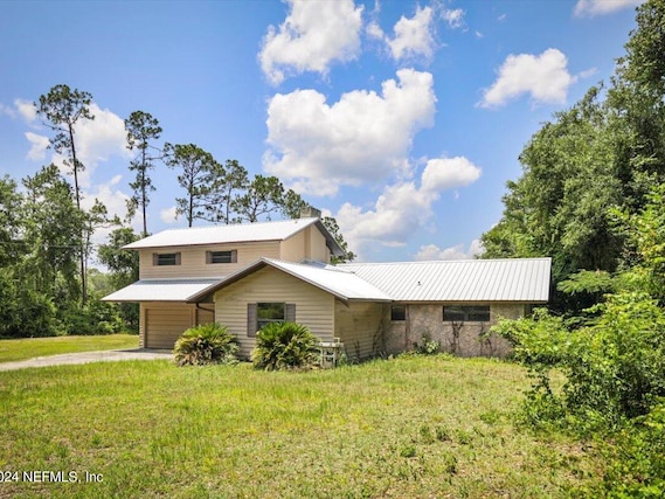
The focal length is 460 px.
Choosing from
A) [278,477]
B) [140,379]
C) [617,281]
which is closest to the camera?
[278,477]

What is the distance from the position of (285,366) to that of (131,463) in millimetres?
8656

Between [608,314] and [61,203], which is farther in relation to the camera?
[61,203]

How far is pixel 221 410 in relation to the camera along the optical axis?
384 inches

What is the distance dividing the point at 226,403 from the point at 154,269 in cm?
1654

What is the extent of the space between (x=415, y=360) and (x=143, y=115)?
32136mm

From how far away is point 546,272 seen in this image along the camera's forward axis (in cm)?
1919

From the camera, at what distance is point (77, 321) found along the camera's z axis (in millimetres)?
34371

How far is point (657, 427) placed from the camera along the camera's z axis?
4.00 meters

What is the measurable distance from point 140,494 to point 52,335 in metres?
32.3

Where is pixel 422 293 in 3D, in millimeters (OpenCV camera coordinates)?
(3806, 1874, 19356)

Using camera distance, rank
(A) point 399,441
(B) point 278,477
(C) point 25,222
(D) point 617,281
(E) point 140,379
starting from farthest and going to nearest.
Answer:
(C) point 25,222 → (D) point 617,281 → (E) point 140,379 → (A) point 399,441 → (B) point 278,477

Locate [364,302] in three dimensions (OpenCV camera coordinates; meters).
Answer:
(1.20, 1.98, 17.34)

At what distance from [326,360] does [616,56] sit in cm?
1736

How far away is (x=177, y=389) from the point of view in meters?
12.2

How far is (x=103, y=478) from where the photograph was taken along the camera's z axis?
624cm

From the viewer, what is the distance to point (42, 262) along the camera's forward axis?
35106mm

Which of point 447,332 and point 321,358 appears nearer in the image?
point 321,358

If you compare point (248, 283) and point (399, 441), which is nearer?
point (399, 441)

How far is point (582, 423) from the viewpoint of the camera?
6840 millimetres

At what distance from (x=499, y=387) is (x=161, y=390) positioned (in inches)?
344

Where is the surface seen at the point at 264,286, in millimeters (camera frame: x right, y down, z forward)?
(-2591, 1436, 17843)

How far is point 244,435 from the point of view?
8.02 meters
